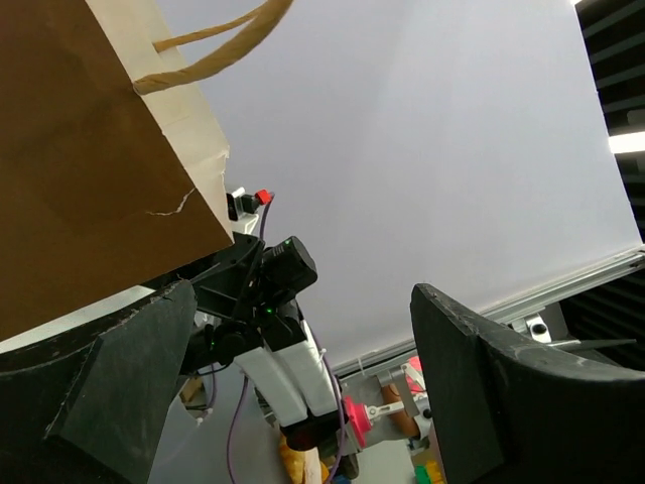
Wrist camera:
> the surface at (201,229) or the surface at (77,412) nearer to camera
The surface at (77,412).
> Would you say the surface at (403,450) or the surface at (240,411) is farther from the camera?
The surface at (403,450) is farther.
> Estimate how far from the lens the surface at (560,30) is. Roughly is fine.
It's 830 mm away.
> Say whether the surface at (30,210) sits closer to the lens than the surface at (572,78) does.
yes
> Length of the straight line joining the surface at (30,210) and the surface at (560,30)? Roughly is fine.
roughly 1029 mm
